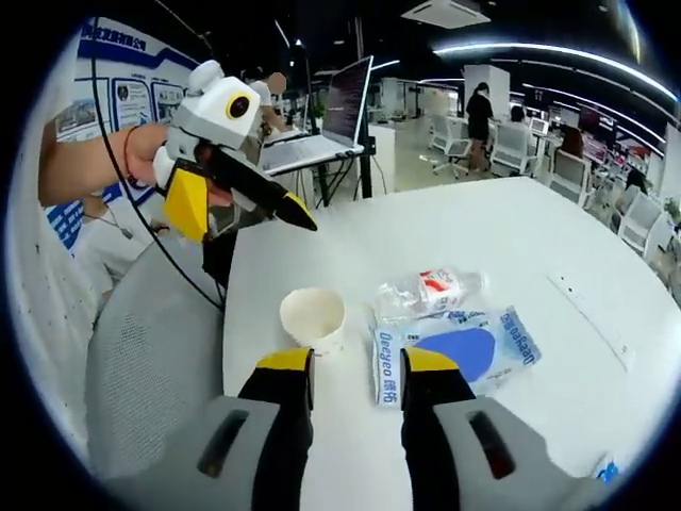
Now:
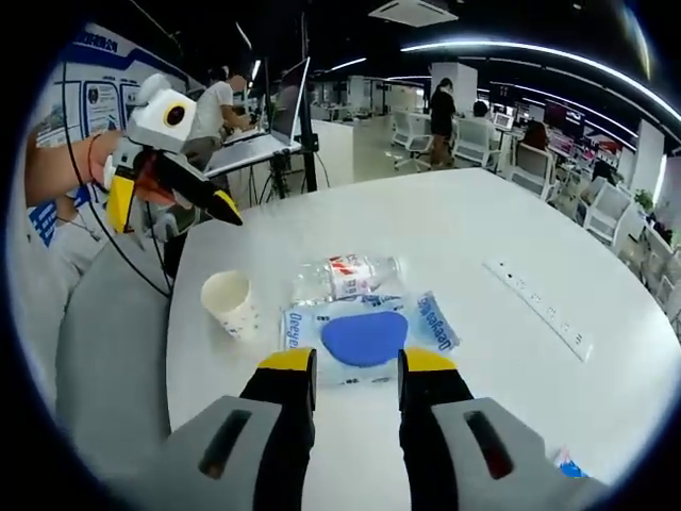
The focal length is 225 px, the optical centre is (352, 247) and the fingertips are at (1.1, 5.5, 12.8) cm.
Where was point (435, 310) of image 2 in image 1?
[518, 325]
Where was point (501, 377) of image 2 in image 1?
[568, 386]
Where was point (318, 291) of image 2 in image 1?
[408, 308]
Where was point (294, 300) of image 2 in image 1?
[381, 318]
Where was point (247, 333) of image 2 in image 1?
[333, 357]
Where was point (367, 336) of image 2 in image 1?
[459, 355]
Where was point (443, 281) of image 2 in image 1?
[519, 296]
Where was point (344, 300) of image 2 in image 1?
[432, 317]
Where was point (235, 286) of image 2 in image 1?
[326, 306]
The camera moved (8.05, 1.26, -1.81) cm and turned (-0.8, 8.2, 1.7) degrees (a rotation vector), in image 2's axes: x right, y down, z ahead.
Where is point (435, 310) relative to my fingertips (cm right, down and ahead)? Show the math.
Match in image 1: (518, 325)
Lens distortion: too large to triangulate
Depth ≈ 27.4 cm
Right of the camera ≈ 10.9 cm
Down from the camera ≈ 8.2 cm
From the fingertips = (right, down, depth) − fingertips = (10.9, 8.2, 27.4) − (1.1, 5.5, 12.8) = (9.8, 2.7, 14.6) cm
Would closing now pinch that exact spot? no
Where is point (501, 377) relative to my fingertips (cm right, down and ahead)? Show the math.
Match in image 1: (568, 386)
Lens distortion: too large to triangulate
Depth ≈ 20.5 cm
Right of the camera ≈ 19.1 cm
Down from the camera ≈ 16.7 cm
From the fingertips = (right, down, depth) − fingertips = (19.1, 16.7, 20.5) − (1.1, 5.5, 12.8) = (18.0, 11.2, 7.7) cm
Would closing now pinch that exact spot? no
